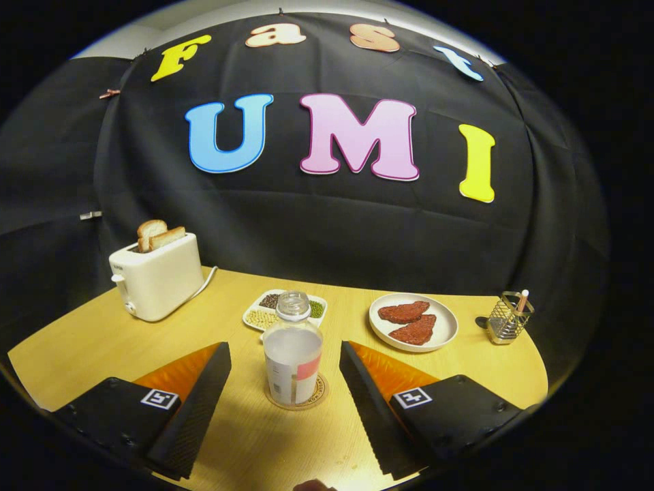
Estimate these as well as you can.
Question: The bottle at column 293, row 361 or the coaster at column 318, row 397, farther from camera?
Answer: The coaster.

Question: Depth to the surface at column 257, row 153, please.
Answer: 58.6 centimeters.

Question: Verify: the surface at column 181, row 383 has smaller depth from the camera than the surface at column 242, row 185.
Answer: Yes.

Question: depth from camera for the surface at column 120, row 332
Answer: 27.4 centimeters.

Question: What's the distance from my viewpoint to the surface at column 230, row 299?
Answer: 47.1 centimeters.

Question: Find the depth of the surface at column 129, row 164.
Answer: 59.5 centimeters.

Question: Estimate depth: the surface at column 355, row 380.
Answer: 10.4 centimeters.

